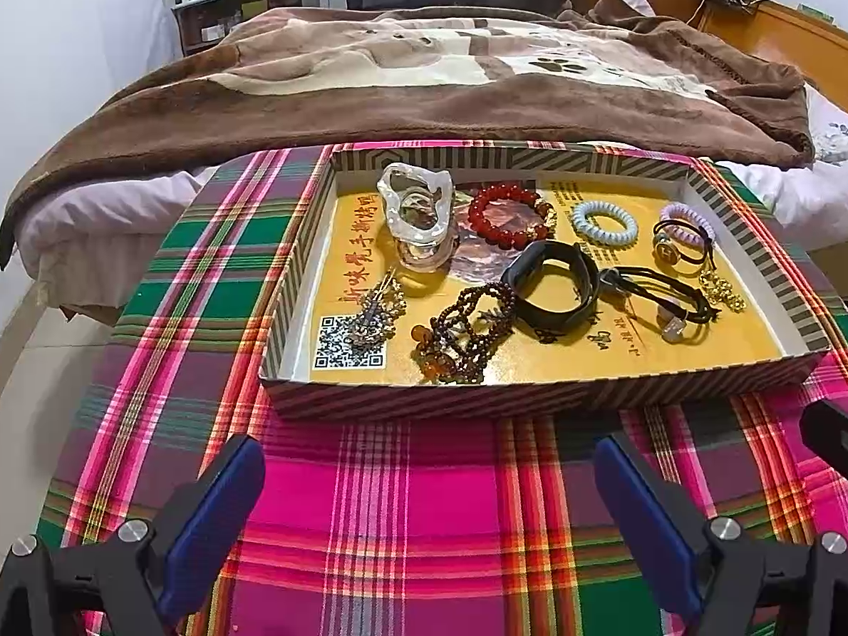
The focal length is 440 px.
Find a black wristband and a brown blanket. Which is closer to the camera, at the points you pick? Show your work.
Black wristband: pixel (585, 274), depth: about 25.2 cm
Brown blanket: pixel (292, 77), depth: about 67.9 cm
Compare the depths: 25.2 < 67.9
Closer: black wristband
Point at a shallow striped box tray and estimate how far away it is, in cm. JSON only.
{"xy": [794, 328], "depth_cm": 22.1}
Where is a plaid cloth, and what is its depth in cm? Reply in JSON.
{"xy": [415, 580], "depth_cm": 15.3}
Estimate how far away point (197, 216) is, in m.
0.34
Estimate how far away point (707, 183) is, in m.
0.32
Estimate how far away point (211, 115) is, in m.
0.57
